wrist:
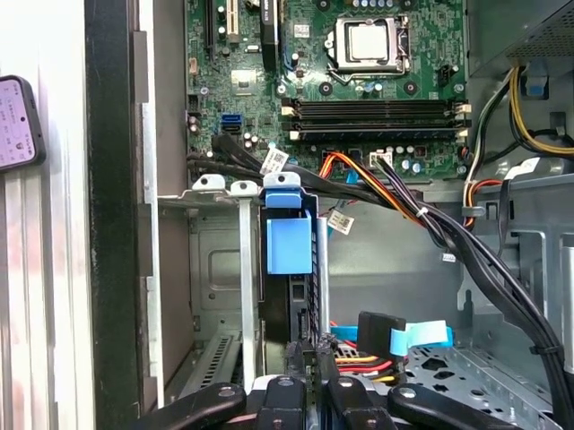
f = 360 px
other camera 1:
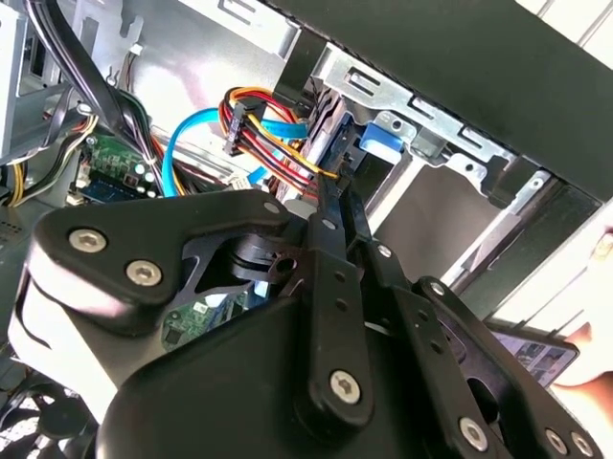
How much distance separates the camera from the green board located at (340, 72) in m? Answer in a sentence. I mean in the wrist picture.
Measured from the camera, the green board located at (340, 72) is 0.308 metres away.

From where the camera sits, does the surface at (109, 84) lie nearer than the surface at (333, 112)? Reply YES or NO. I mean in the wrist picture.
YES

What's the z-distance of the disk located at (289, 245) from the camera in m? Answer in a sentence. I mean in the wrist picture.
Along the camera's viewing axis, the disk located at (289, 245) is 0.166 metres out.

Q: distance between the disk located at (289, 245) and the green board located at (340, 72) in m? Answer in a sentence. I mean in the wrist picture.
The 3D distance between the disk located at (289, 245) and the green board located at (340, 72) comes to 0.205 metres.

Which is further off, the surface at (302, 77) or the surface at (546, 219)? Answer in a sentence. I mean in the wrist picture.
In terms of distance to the camera, between the surface at (302, 77) and the surface at (546, 219) the larger belongs to the surface at (302, 77).

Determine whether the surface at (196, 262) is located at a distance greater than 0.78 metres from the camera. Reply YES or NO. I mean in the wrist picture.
NO

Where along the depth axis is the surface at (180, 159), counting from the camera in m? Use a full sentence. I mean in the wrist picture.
The distance from the camera to the surface at (180, 159) comes out to 0.281 metres.

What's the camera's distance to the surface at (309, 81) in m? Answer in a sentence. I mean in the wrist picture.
Measured from the camera, the surface at (309, 81) is 0.308 metres away.

